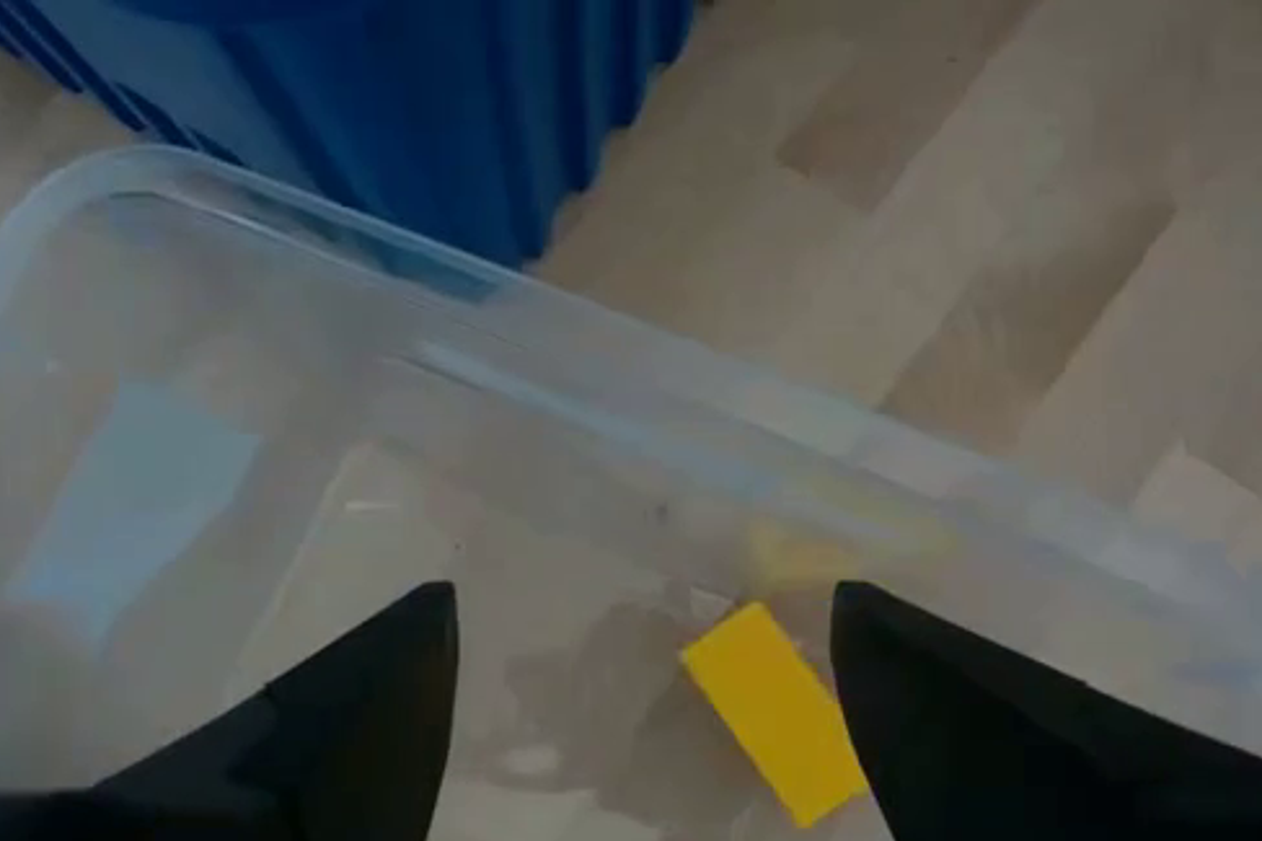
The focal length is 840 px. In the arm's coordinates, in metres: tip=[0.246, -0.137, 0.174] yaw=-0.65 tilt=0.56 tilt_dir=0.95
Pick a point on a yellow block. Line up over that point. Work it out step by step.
Yellow block: at (751, 671)
Going straight down, the gripper lands at: (619, 642)
Error right in the picture ≈ 0.039 m
Error up in the picture ≈ -0.010 m
Picture right, in the arm's axes = (cos(yaw), sin(yaw)) = (cos(-0.65), sin(-0.65)) = (0.796, -0.605)
Picture up, in the arm's axes = (-sin(yaw), cos(yaw)) = (0.605, 0.796)
Move = error right · picture right + error up · picture up = 0.039 · (0.796, -0.605) + (-0.010) · (0.605, 0.796) = (0.025, -0.032) m
Goal = tip + move = (0.246, -0.137) + (0.025, -0.032) = (0.271, -0.169) m
Length of the move = √(0.025² + (-0.032)²) = 0.041 m
Already lined up (within 0.02 m)? 0.041 ≥ 0.02, so no
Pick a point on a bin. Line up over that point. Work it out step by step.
Bin: at (221, 436)
Going straight down, the gripper lands at: (619, 642)
Error right in the picture ≈ -0.146 m
Error up in the picture ≈ 0.076 m
Picture right, in the arm's axes = (cos(yaw), sin(yaw)) = (cos(-0.65), sin(-0.65)) = (0.796, -0.605)
Picture up, in the arm's axes = (-sin(yaw), cos(yaw)) = (0.605, 0.796)
Move = error right · picture right + error up · picture up = -0.146 · (0.796, -0.605) + 0.076 · (0.605, 0.796) = (-0.070, 0.149) m
Goal = tip + move = (0.246, -0.137) + (-0.070, 0.149) = (0.176, 0.012) m
Length of the move = √((-0.070)² + 0.149²) = 0.165 m
Already lined up (within 0.02 m)? 0.165 ≥ 0.02, so no
